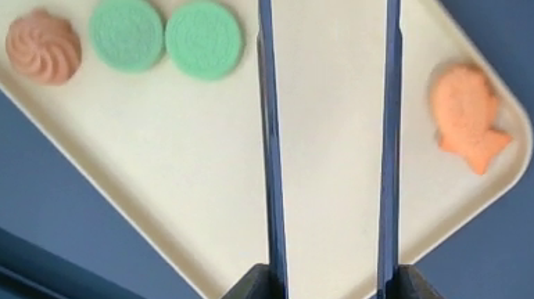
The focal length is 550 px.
- Horizontal centring check: should the fish-shaped orange cookie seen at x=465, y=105 move left or right, with the camera held still?
A: right B: left
- B
- Is the fish-shaped orange cookie narrow enough for the jaws at an opening of 0.017 m?
A: Yes B: No
- B
